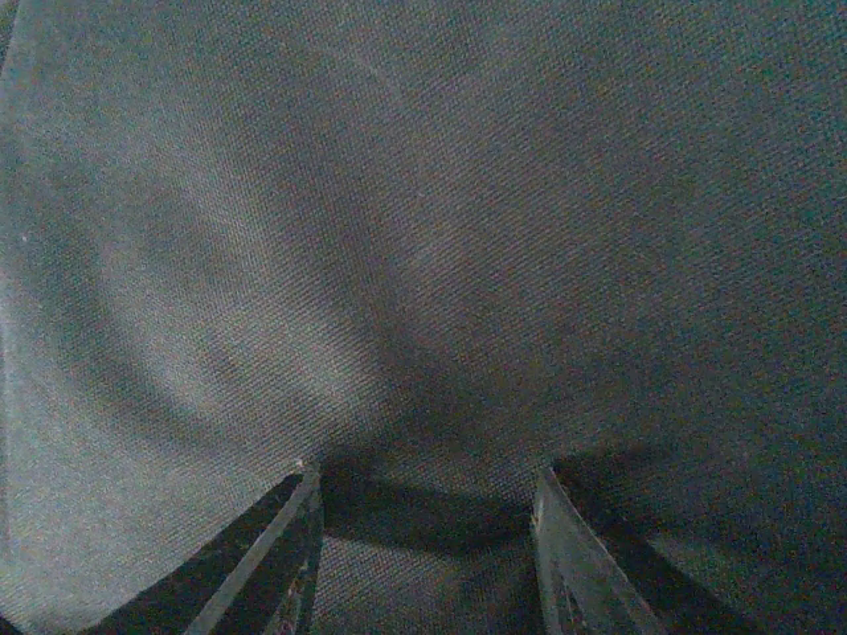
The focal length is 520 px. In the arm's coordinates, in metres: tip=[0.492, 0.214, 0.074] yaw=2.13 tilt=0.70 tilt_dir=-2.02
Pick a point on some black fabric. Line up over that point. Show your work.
Black fabric: at (424, 265)
Spot straight below the gripper: (430, 500)
Error right in the picture ≈ -0.001 m
Error up in the picture ≈ 0.044 m
Picture right, in the arm's axes = (cos(yaw), sin(yaw)) = (cos(2.13), sin(2.13)) = (-0.531, 0.848)
Picture up, in the arm's axes = (-sin(yaw), cos(yaw)) = (-0.848, -0.531)
Move = error right × picture right + error up × picture up = -0.001 × (-0.531, 0.848) + 0.044 × (-0.848, -0.531) = (-0.037, -0.024) m
New position = tip + move = (0.492, 0.214) + (-0.037, -0.024) = (0.455, 0.190) m
Distance to move = √((-0.037)² + (-0.024)²) = 0.044 m
Lined up before moving (within 0.02 m)? 0.044 ≥ 0.02, so no
